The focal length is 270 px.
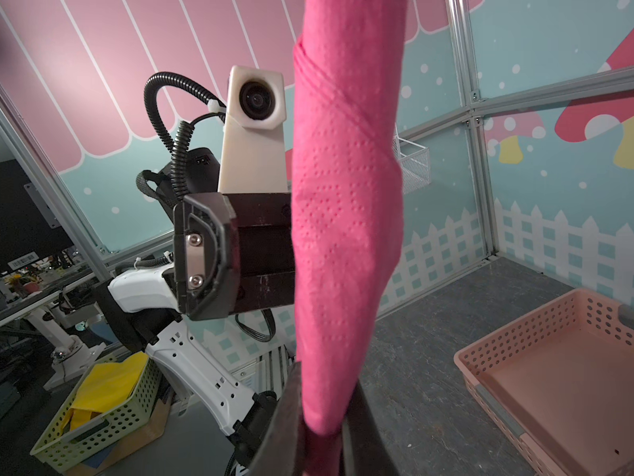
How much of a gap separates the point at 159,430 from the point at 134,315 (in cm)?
45.0

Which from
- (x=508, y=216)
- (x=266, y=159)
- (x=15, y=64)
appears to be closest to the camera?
(x=266, y=159)

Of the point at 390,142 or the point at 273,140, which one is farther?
the point at 273,140

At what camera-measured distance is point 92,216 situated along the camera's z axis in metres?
0.625

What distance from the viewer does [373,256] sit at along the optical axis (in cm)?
6.2

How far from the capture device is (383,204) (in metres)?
0.060

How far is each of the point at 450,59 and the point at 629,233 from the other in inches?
21.25

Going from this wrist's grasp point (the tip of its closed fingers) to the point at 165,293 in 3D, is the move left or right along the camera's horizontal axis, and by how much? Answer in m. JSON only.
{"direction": "left", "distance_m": 0.200}

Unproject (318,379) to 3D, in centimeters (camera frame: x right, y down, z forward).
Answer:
(0.0, 3.2, 6.6)

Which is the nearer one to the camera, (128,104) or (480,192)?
(128,104)

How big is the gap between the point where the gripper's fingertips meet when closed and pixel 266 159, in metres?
0.130

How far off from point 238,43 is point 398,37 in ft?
2.230

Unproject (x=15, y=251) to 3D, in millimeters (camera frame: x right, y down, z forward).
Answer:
(-729, 30, 665)

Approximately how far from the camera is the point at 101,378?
74.6 cm

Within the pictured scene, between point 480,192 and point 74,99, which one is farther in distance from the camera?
point 480,192

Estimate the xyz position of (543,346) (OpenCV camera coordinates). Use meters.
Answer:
(0.443, 0.198, 0.515)

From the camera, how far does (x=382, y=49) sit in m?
0.054

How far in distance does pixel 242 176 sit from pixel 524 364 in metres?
0.614

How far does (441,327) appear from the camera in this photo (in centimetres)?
65.7

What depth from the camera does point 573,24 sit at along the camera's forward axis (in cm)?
45.8

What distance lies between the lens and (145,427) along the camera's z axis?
667mm

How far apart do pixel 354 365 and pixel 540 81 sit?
0.752 m

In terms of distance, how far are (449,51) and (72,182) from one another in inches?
37.96

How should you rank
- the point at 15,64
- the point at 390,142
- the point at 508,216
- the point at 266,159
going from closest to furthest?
the point at 390,142, the point at 266,159, the point at 15,64, the point at 508,216

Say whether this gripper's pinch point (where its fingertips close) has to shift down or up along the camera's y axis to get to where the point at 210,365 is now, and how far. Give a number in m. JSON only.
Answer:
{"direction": "down", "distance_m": 0.152}

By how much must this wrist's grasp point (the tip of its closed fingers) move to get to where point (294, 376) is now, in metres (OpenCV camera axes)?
(-0.009, -0.006, -0.011)

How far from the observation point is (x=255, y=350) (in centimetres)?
79.6
